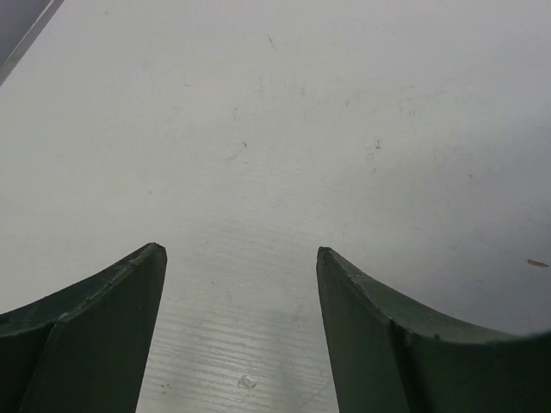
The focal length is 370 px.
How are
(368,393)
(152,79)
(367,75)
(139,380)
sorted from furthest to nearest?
(367,75)
(152,79)
(139,380)
(368,393)

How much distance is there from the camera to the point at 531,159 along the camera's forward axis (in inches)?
11.23

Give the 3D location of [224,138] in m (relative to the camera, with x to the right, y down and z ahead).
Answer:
(-0.037, -0.048, 0.267)

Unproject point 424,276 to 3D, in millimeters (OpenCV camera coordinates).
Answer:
(89, 42, 229)

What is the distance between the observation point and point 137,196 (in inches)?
9.31

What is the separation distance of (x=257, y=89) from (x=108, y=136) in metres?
0.12

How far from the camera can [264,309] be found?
209 millimetres

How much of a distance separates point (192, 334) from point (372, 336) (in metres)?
0.14

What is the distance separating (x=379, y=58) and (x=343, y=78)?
43mm

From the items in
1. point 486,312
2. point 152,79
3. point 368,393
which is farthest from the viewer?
point 152,79

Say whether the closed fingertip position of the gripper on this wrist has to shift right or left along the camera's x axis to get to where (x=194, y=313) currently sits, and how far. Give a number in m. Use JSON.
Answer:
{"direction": "left", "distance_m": 0.030}

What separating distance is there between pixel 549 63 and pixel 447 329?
376mm

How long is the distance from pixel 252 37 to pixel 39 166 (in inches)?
8.01

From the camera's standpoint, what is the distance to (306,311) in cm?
21.1

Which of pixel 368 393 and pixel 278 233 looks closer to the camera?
pixel 368 393

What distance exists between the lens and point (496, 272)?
236mm

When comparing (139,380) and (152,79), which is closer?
(139,380)

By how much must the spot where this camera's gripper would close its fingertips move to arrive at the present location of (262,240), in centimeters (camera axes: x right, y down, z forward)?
(0.6, 0.2, 8.1)

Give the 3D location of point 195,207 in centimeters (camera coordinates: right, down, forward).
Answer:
(-5.1, 0.1, 23.7)

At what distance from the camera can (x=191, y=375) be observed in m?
0.19

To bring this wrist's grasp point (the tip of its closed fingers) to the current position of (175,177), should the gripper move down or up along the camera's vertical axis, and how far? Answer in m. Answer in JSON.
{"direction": "up", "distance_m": 0.038}

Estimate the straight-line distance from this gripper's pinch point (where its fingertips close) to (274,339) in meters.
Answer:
0.08

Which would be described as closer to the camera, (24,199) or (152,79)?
(24,199)

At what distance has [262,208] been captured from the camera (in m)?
0.24

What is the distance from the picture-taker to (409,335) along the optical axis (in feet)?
0.21

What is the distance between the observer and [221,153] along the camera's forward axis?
260mm
